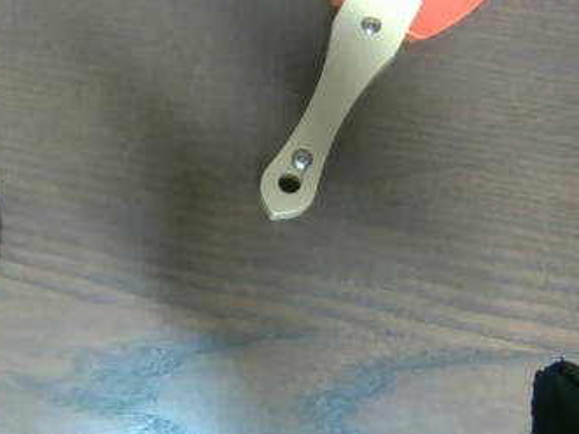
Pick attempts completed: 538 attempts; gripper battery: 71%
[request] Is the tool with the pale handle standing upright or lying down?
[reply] It is lying down on the surface.
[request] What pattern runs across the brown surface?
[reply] Wood grain
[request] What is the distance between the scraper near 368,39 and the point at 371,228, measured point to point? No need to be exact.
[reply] 9 centimeters.
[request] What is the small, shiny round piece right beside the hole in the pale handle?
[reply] It is a metal rivet or screw.
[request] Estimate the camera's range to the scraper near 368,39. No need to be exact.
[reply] 27 centimeters.
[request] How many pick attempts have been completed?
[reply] 538 attempts
